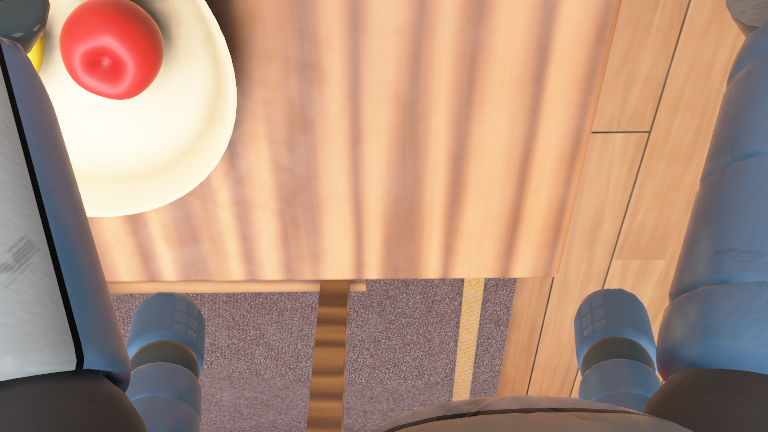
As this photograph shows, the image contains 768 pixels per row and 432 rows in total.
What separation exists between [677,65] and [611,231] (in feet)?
1.401

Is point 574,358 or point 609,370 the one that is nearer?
point 609,370

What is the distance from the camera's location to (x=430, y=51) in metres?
0.413

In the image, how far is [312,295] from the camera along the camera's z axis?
1636 millimetres

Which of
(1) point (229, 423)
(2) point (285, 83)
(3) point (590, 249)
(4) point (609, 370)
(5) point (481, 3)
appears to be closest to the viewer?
(4) point (609, 370)

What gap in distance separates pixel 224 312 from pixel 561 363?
3.098 ft

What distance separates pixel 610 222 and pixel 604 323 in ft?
4.605

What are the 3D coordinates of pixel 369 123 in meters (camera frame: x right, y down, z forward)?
(-0.010, -0.063, 0.447)

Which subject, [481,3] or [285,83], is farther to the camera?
[285,83]

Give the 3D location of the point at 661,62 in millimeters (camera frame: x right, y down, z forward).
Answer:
(528, -292, 1242)

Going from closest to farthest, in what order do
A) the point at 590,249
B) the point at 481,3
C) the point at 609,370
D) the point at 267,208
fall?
the point at 609,370
the point at 481,3
the point at 267,208
the point at 590,249

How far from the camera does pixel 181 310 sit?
0.189 metres

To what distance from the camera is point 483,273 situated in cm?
54.3

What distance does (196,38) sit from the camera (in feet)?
1.273

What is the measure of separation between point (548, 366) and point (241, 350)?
862 mm

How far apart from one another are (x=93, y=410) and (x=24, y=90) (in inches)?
1.34

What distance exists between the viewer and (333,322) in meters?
0.878

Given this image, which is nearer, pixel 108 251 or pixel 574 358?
pixel 108 251

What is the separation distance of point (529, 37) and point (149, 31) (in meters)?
0.225

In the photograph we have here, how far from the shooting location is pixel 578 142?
45.8 centimetres

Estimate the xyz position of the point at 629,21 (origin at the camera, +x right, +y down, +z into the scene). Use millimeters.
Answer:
(447, -354, 1189)

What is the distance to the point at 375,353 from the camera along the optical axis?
1.789m

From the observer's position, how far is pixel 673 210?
1.483 m
